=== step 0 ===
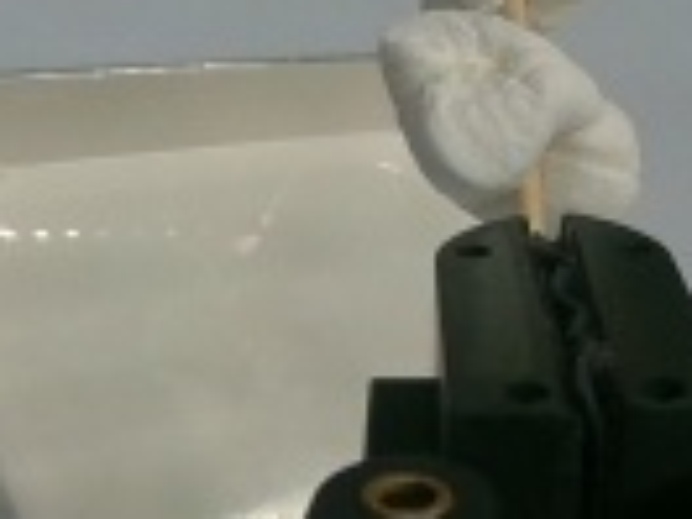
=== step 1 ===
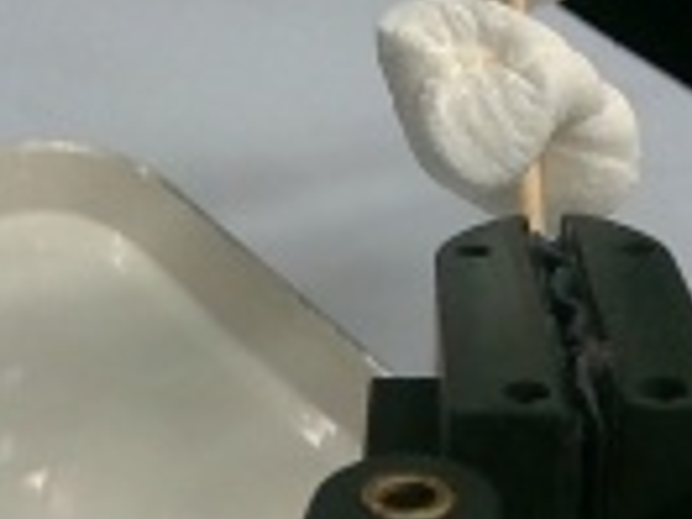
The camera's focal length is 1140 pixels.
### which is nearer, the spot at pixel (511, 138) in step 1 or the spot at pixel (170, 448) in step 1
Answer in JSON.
{"estimate": "spot at pixel (511, 138) in step 1"}

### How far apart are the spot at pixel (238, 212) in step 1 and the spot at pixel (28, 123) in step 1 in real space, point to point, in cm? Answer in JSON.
{"estimate_cm": 6.8}

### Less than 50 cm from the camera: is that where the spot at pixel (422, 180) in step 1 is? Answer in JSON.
{"estimate": true}

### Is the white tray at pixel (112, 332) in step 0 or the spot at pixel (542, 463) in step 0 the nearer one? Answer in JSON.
{"estimate": "spot at pixel (542, 463) in step 0"}

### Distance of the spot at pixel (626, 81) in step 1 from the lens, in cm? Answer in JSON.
{"estimate_cm": 53.9}

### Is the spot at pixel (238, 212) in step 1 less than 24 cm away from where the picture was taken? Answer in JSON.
{"estimate": false}

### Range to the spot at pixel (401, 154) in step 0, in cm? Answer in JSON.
{"estimate_cm": 27.5}

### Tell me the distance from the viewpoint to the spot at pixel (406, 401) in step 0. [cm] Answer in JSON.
{"estimate_cm": 9.2}

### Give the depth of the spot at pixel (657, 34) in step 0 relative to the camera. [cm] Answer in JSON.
{"estimate_cm": 37.2}

